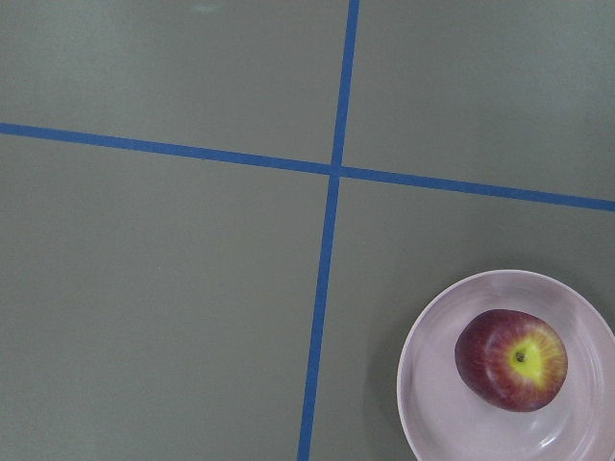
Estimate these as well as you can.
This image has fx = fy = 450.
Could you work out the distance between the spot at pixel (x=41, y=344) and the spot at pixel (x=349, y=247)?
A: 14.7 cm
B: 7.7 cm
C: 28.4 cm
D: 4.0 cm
C
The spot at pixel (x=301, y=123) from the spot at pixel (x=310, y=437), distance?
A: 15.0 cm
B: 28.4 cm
B
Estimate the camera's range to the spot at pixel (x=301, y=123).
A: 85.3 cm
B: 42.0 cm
B
